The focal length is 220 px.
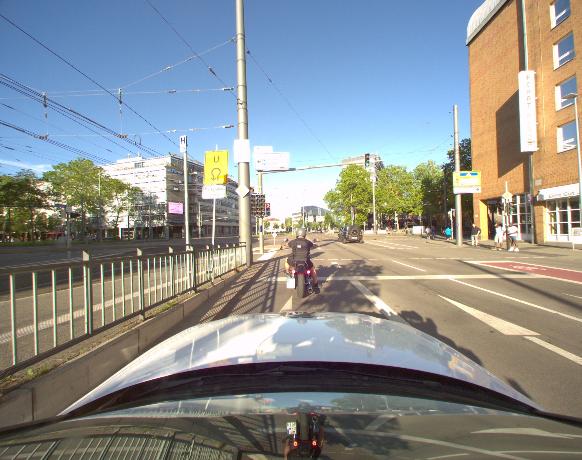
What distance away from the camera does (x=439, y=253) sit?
13.4 metres

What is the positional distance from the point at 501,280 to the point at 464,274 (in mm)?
1026

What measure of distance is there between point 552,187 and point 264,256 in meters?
19.8

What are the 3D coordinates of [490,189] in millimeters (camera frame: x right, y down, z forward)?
(17691, -3484, 19736)

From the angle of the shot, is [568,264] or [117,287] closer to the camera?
[117,287]

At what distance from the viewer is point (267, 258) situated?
11543 millimetres

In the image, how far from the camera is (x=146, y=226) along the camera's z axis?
66.4 metres

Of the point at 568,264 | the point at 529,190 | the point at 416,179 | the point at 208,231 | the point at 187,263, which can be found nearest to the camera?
the point at 187,263

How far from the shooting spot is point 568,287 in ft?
17.7

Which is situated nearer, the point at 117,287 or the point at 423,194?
the point at 117,287

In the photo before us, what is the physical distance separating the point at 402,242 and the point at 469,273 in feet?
56.5

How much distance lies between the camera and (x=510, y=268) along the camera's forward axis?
8.11m

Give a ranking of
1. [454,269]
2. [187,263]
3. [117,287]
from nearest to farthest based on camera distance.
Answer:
[187,263] < [117,287] < [454,269]

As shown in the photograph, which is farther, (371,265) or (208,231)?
(208,231)

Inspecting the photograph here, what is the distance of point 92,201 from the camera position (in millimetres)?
48820

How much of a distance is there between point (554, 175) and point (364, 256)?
14.8 m

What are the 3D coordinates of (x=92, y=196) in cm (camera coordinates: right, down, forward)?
(-4543, -705, 4878)

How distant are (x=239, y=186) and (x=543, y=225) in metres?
21.0

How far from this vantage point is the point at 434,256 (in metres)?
11.7

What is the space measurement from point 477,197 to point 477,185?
14.1 feet

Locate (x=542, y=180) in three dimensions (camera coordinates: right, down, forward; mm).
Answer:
(17490, -3345, 15418)

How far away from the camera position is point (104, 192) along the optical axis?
48.7 metres

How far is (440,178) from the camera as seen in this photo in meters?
61.6
